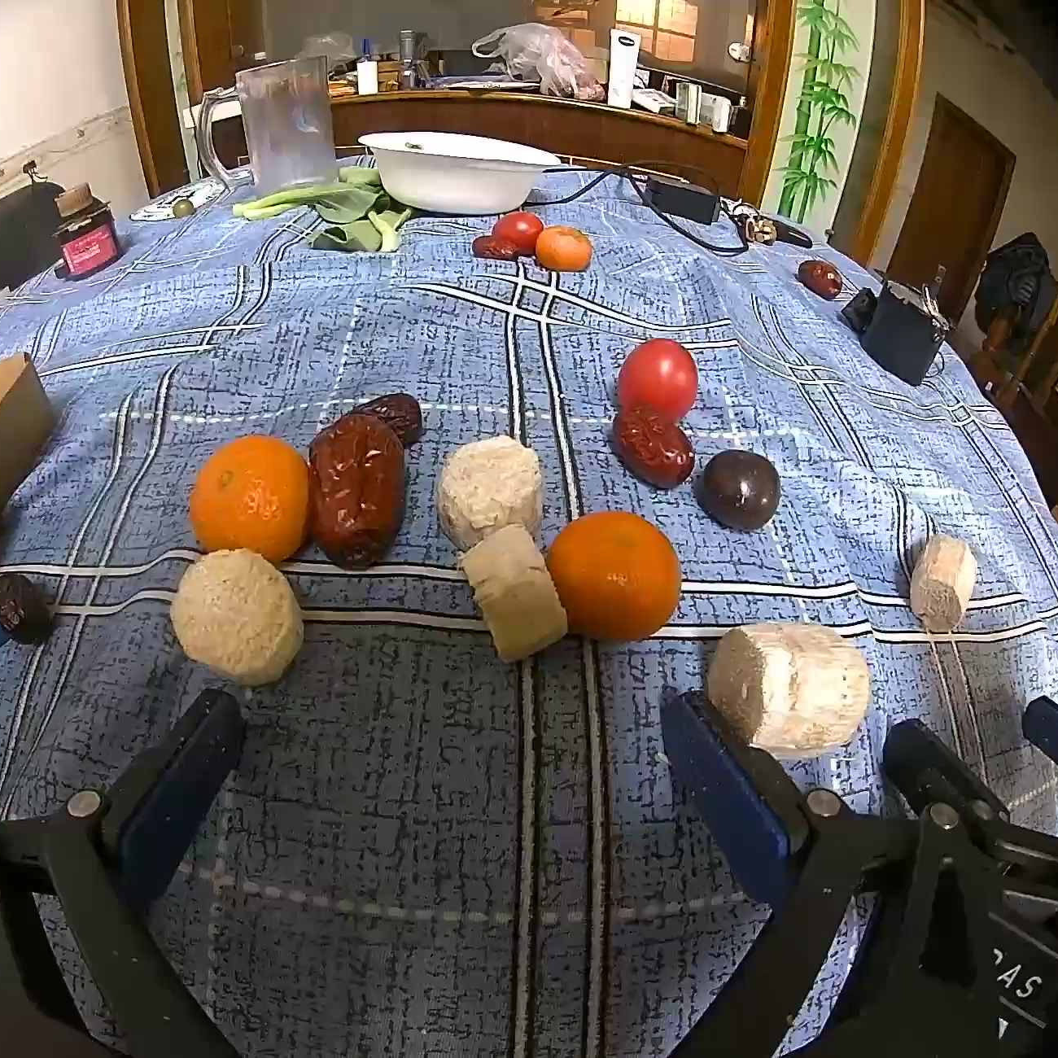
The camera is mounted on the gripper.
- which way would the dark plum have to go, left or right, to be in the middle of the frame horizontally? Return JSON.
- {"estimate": "left"}
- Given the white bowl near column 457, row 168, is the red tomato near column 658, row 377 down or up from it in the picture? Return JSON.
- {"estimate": "down"}
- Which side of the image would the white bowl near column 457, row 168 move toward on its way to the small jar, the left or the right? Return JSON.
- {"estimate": "left"}
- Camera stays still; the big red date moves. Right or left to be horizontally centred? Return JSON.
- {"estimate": "right"}
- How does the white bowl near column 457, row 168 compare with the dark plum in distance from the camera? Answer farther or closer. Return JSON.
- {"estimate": "farther"}
